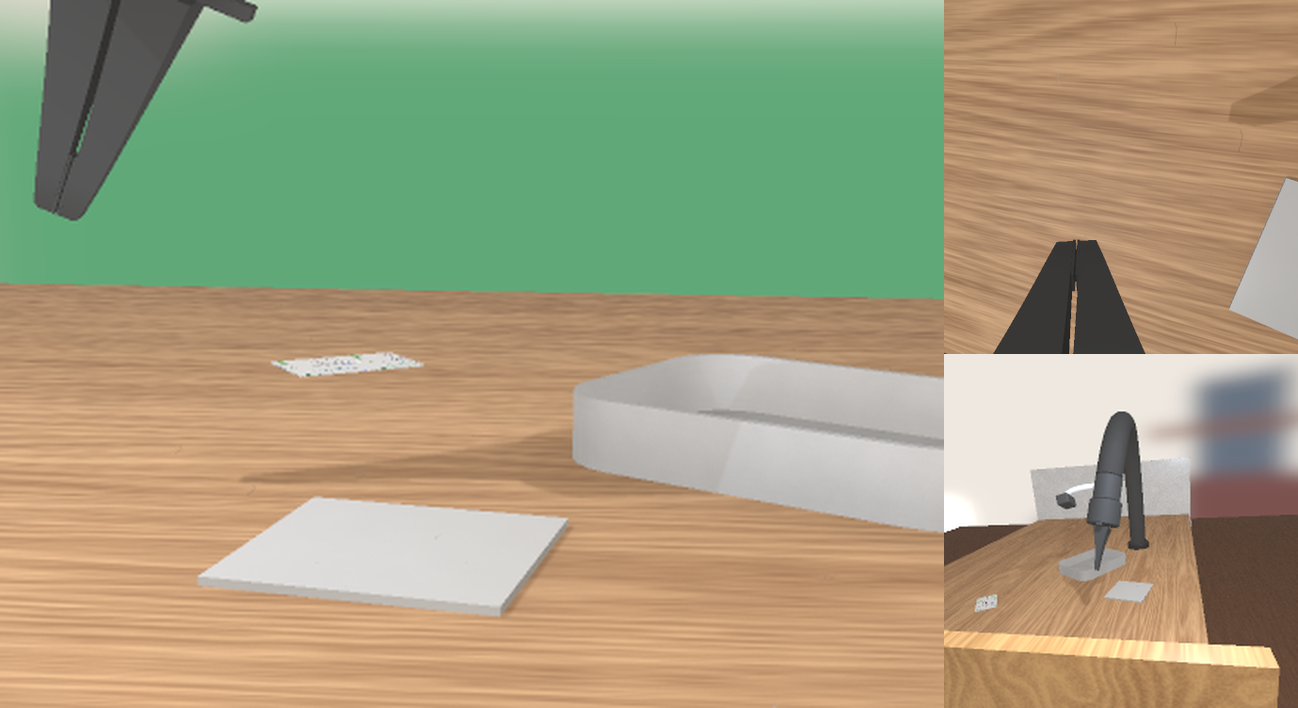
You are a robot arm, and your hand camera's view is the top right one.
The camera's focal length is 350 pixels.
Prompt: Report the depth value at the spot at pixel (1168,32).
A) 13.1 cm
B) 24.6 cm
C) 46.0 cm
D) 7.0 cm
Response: B)

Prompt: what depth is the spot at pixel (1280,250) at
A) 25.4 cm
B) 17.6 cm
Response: A)

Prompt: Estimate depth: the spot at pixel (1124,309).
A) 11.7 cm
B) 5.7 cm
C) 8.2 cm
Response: A)

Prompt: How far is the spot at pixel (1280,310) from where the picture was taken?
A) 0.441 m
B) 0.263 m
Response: B)

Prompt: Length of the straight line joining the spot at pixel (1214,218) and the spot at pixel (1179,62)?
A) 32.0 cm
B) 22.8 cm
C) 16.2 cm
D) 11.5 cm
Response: D)

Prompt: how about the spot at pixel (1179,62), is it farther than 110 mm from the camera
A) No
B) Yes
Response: B)

